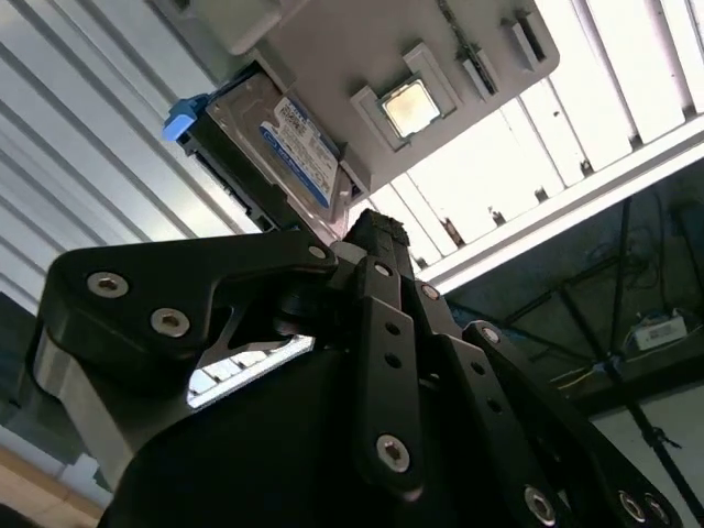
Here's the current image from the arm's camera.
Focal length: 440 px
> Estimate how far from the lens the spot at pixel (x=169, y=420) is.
Around 0.071 metres.
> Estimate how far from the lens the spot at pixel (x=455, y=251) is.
Around 0.404 metres.
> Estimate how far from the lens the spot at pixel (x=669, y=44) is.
Around 0.307 metres.
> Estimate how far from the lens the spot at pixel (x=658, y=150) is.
Around 0.346 metres.
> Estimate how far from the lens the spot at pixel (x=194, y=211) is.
Around 0.393 metres.
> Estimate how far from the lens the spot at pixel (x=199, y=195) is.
Around 0.384 metres.
